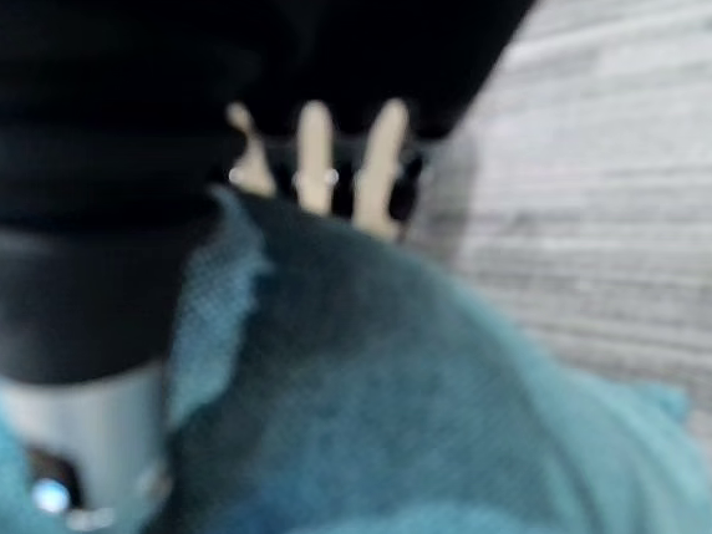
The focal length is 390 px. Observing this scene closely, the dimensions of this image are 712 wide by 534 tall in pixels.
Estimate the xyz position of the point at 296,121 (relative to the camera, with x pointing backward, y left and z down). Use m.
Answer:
(-0.116, 0.017, -0.042)

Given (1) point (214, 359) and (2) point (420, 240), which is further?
(2) point (420, 240)

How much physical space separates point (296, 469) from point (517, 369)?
2.05 inches

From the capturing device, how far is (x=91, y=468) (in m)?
0.06

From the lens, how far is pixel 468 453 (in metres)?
0.08

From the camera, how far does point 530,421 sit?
0.08m

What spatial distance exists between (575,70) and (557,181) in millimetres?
125

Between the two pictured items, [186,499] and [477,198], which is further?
[477,198]

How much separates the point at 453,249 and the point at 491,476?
0.34 metres

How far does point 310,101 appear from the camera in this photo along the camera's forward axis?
0.340ft

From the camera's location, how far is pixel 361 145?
127 mm

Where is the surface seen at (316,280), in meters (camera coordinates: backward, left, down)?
(-0.082, 0.008, 0.003)

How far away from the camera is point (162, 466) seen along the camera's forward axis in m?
0.06

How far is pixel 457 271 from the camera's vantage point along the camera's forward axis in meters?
0.39

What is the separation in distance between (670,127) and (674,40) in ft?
0.31

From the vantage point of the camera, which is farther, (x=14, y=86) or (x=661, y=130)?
(x=661, y=130)

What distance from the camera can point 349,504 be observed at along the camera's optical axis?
0.226 feet
